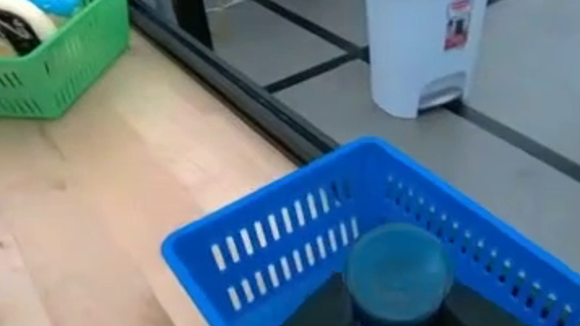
Find the depth of the white bin @ (432,7).
1.533m

Please report the distance between the lens and the spot at (226,94).
0.390m

I'd like to know the distance between the white bin @ (432,7) and the spot at (291,276).
1.444m

What's the camera's distance to the spot at (476,98)?
1.845m

How far does the camera sit from the spot at (306,132)?
0.329m

